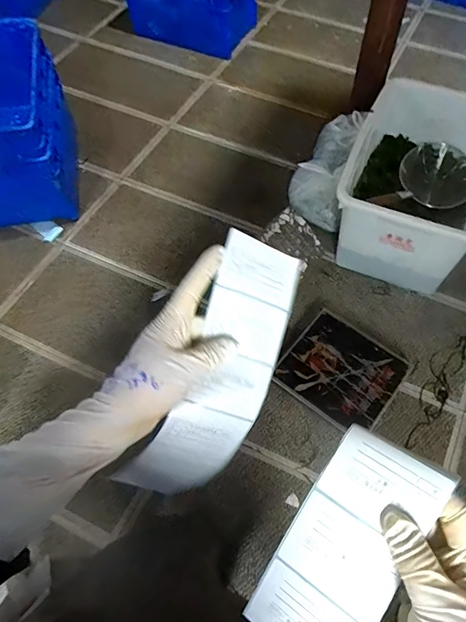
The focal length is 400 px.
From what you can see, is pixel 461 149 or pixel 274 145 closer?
pixel 461 149

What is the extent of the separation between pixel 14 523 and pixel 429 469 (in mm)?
283

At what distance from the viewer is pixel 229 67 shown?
222.9 cm

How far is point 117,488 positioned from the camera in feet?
3.724

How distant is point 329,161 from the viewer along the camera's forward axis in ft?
5.476

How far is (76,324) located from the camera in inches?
63.49

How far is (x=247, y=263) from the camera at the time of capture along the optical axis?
354mm

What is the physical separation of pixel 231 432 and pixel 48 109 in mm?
1444

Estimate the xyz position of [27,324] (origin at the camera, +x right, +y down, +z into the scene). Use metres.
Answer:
(-0.745, 0.058, 1.576)

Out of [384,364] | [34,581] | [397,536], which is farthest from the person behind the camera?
[384,364]

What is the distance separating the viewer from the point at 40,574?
53.2 cm

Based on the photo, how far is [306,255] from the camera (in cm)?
107.0

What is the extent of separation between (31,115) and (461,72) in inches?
81.52

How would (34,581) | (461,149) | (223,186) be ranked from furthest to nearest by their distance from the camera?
(223,186)
(461,149)
(34,581)

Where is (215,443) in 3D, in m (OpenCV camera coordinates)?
(-0.015, 0.120, 0.357)

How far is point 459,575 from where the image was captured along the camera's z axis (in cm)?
20.8

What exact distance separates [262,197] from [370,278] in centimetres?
58.0

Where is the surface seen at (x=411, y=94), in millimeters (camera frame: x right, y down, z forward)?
(702, -833, 1593)

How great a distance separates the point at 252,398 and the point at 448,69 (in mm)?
2562

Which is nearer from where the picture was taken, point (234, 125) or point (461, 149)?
point (461, 149)

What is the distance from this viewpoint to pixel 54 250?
66.67 inches

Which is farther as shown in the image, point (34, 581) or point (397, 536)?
point (34, 581)

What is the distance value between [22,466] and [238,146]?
184.0 cm
